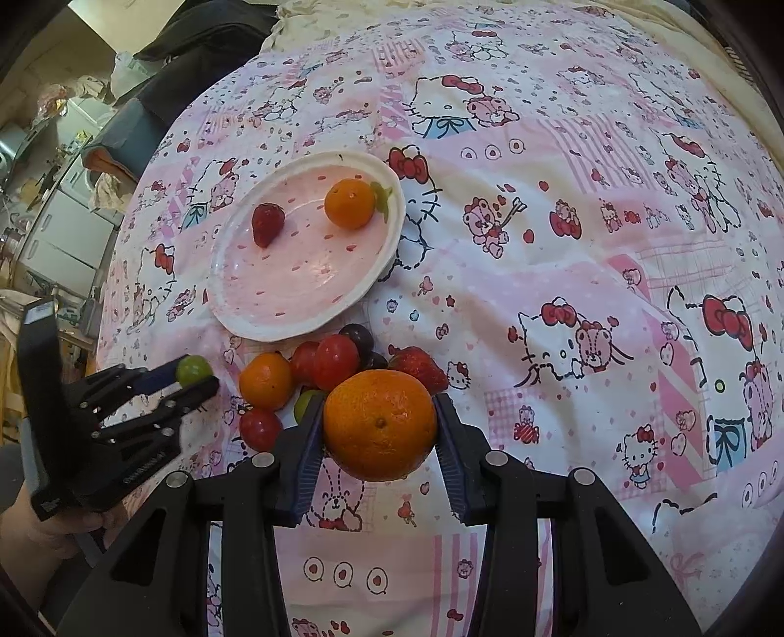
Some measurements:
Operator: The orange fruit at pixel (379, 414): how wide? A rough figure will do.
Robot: Approx. 4 centimetres.
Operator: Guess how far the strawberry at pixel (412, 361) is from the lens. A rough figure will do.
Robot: Approx. 18 centimetres.
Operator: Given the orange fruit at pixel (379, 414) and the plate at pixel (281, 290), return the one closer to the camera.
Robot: The orange fruit.
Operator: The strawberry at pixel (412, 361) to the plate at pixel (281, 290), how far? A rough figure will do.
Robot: Approx. 14 centimetres.
